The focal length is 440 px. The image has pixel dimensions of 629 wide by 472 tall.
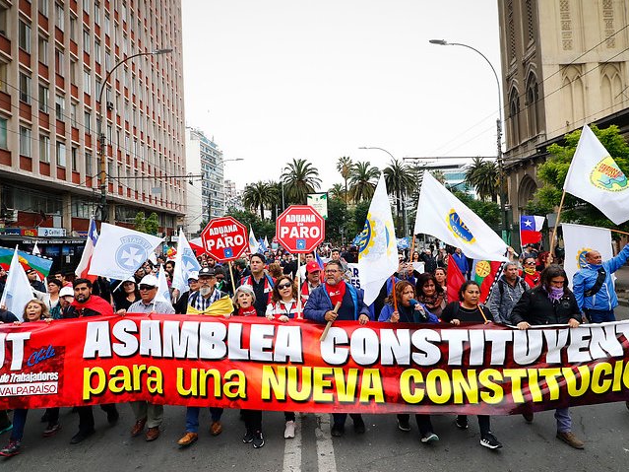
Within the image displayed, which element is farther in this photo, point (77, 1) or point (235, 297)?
point (77, 1)

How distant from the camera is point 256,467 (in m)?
4.05

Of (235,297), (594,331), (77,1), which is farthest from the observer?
(77,1)

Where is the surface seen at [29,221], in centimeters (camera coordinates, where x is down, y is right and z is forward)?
(-87, -1692, 2679)

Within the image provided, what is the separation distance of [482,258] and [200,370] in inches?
142

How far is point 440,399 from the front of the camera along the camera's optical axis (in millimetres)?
4422

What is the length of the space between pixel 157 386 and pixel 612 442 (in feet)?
15.3

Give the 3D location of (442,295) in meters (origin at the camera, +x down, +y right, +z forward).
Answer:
(0.80, 1.73, 5.94)

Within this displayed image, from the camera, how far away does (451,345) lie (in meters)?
4.53

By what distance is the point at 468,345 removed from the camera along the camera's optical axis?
451 centimetres

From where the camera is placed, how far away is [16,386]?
15.7 feet

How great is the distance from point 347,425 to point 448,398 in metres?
1.23

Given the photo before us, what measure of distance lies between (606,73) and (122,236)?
36529 millimetres

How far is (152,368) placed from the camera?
4825mm

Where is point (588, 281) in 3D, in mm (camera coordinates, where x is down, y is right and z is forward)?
(615, 3705, 5911)

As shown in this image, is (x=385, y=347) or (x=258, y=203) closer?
(x=385, y=347)

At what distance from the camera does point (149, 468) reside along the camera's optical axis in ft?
13.5

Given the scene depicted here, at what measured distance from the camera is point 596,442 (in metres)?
4.34

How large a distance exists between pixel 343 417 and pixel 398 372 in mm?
775

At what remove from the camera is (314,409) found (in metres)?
4.52

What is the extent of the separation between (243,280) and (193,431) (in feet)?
9.24

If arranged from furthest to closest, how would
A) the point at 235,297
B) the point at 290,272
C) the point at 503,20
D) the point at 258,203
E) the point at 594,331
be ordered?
the point at 258,203 > the point at 503,20 > the point at 290,272 > the point at 235,297 > the point at 594,331
